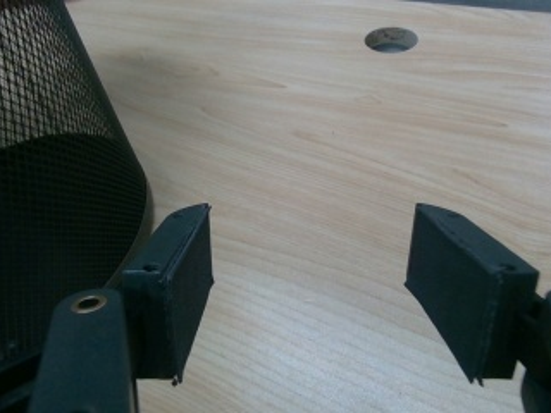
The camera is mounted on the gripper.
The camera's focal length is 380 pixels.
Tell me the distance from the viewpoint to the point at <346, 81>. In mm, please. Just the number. 327
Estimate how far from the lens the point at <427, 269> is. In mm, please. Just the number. 94
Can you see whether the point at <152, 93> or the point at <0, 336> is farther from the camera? point at <152, 93>
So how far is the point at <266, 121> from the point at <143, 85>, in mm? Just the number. 144
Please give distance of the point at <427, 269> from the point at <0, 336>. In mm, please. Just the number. 197
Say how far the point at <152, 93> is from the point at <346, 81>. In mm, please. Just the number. 182
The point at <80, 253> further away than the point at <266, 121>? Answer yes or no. No
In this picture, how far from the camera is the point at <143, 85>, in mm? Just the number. 368
